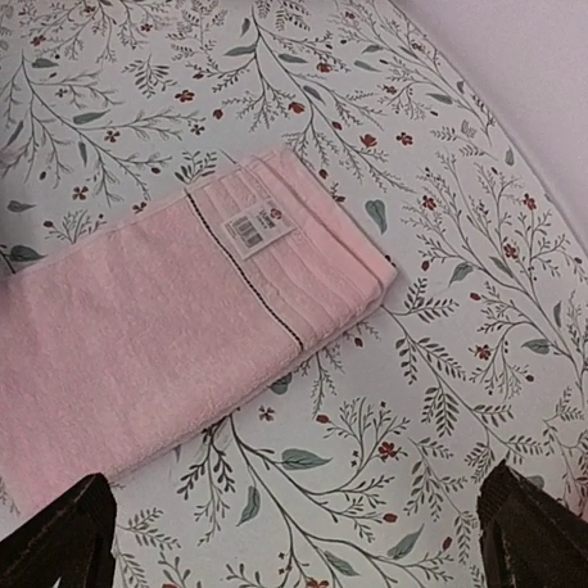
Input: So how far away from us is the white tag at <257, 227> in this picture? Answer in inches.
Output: 12.3
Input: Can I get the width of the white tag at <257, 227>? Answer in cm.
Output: 3.1
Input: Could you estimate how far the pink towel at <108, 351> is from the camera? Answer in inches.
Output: 10.2
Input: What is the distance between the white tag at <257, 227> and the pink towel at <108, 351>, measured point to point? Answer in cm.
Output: 13.4
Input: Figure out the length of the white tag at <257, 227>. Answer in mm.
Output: 43
